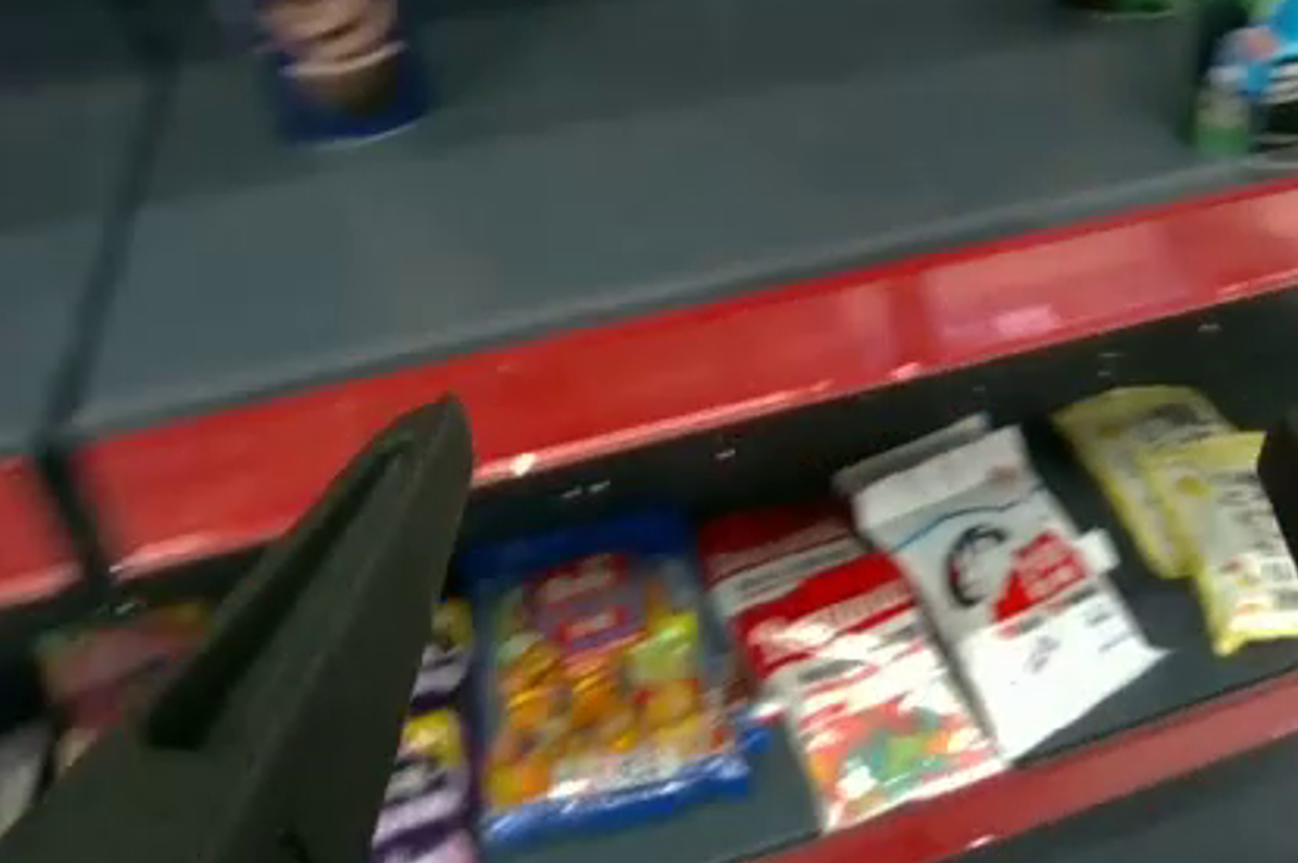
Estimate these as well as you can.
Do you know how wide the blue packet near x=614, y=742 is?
161 mm

